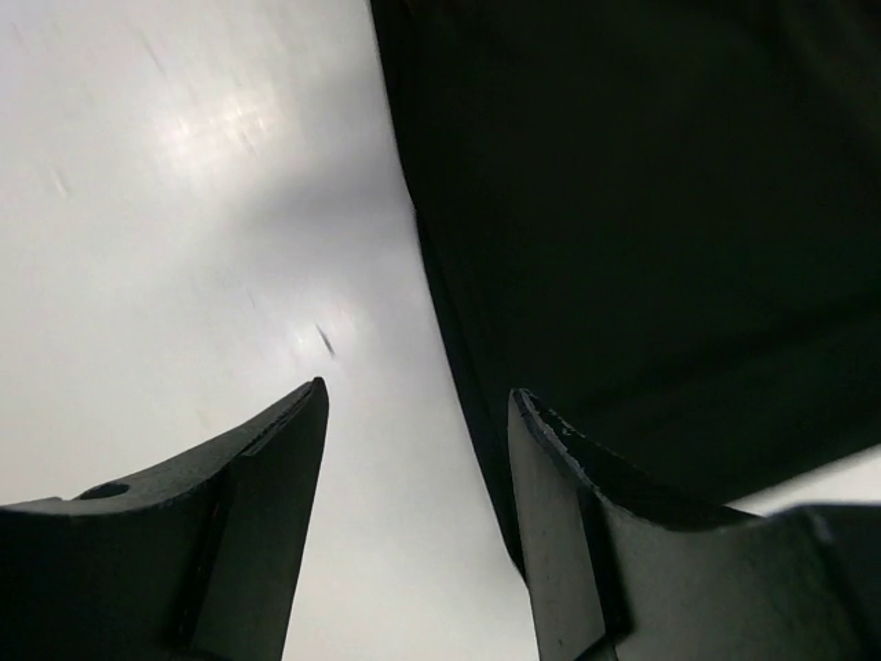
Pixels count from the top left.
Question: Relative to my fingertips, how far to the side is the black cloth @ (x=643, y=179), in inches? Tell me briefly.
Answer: Approximately 3.9 inches right.

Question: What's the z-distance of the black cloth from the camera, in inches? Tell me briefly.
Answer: Depth: 9.7 inches.

